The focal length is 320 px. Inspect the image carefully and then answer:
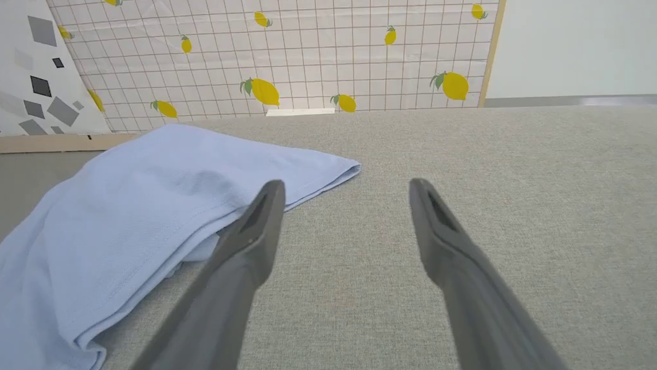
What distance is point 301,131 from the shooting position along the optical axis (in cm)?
44.2

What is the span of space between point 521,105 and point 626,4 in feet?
1.39

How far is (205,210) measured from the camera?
0.27m

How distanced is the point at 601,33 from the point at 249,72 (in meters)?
1.16

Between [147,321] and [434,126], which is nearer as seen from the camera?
[147,321]

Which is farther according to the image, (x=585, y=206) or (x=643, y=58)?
(x=643, y=58)

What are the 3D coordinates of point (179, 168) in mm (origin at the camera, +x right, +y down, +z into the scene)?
(-130, -15, 276)

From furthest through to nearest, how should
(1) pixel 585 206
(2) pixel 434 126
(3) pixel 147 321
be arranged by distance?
1. (2) pixel 434 126
2. (1) pixel 585 206
3. (3) pixel 147 321

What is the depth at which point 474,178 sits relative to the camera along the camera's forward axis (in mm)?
329

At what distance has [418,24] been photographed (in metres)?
0.83

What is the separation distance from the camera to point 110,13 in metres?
0.84

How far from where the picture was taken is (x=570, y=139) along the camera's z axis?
0.38 m

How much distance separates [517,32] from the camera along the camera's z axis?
981 mm

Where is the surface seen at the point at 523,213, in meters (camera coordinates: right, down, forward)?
(0.181, 0.026, 0.288)

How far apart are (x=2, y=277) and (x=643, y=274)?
51.1cm

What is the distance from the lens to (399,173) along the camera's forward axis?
0.35 m

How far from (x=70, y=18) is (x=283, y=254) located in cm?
105.1
